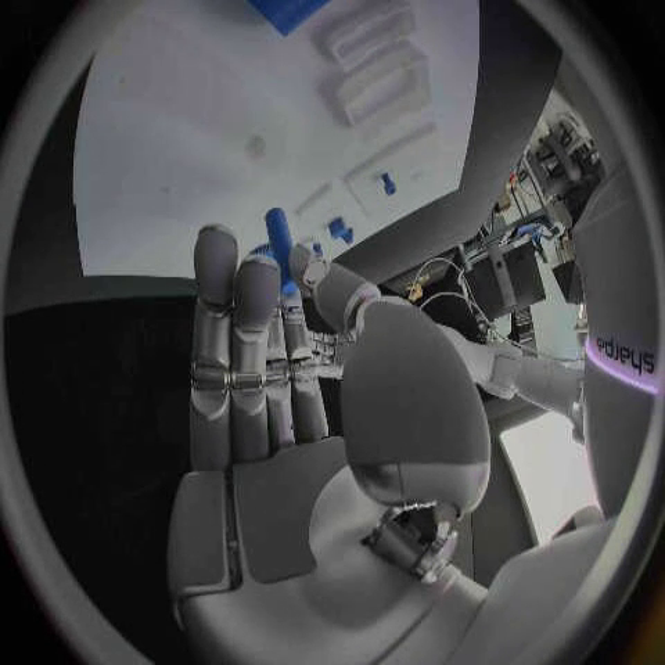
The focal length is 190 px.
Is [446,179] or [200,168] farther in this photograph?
[446,179]

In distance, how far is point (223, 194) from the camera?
139mm

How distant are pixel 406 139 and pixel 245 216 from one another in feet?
0.602

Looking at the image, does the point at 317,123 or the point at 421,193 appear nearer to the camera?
the point at 317,123

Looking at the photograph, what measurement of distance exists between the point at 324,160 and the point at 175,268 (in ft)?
0.685

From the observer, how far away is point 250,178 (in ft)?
0.453

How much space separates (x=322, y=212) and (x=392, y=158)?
10.2 cm

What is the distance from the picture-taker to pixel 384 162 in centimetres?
16.3

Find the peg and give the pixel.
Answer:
[279, 233]

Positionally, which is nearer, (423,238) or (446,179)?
(446,179)

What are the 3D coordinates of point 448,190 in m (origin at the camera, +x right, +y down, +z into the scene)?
(0.204, -0.192, 0.245)

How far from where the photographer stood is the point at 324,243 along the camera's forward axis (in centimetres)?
30.0

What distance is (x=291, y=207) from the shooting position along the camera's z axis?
196 millimetres

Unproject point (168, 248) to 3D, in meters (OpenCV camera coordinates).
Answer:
(-0.178, -0.073, 0.153)

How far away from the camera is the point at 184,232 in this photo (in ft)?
0.492

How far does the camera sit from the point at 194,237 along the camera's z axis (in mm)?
167

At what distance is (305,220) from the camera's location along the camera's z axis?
0.747 ft

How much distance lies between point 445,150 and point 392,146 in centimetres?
8.2
